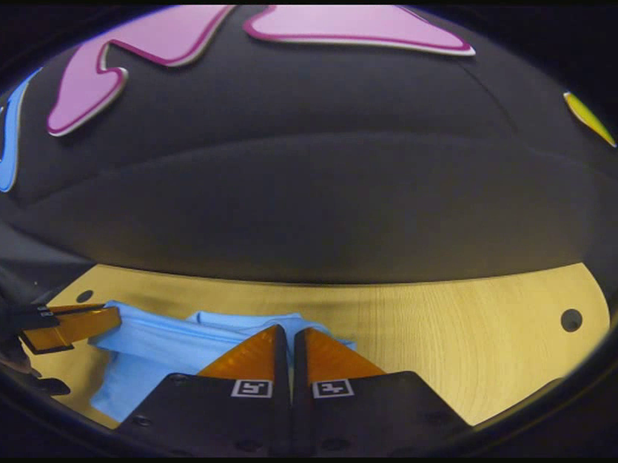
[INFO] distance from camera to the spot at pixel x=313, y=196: 7.5 inches
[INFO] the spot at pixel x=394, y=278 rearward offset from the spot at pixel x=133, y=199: 3.3 inches
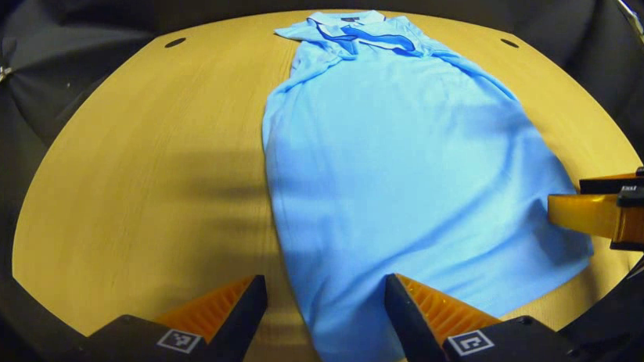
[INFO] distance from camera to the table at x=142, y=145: 8.7 inches
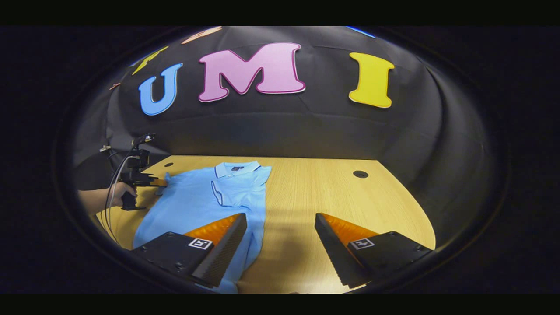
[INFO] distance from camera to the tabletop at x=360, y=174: 16.7 inches
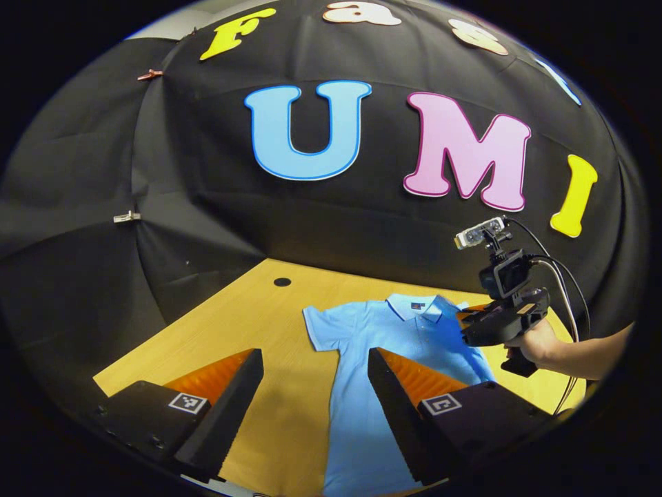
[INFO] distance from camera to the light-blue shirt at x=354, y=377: 12.6 inches
